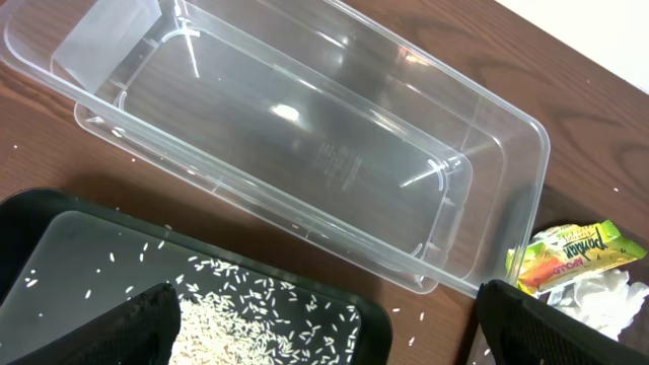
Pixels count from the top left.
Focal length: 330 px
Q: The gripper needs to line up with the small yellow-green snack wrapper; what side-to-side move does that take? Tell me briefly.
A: 24 cm right.
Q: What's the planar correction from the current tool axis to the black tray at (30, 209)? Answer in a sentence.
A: The gripper should go 20 cm left and 4 cm down.
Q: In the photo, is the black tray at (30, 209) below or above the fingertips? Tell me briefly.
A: The black tray at (30, 209) appears above the fingertips in the photo.
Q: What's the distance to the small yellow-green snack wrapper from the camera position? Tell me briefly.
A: 32 cm, roughly.
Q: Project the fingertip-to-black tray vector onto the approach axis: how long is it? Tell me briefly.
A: Estimated 12 cm.
